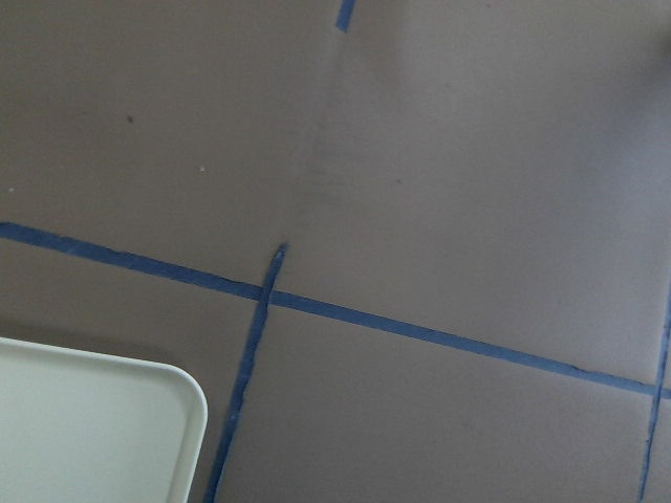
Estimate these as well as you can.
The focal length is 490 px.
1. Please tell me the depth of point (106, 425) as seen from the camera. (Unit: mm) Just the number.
299
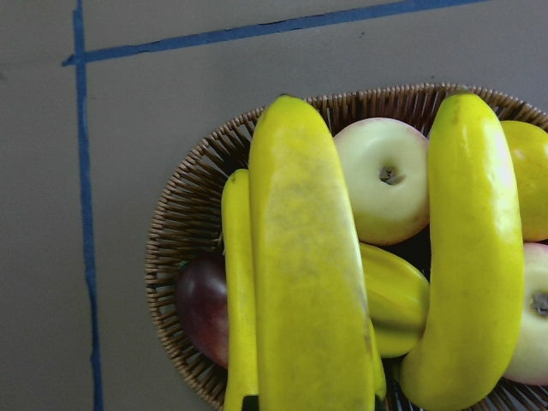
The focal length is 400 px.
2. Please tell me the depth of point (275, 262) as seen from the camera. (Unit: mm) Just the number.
118
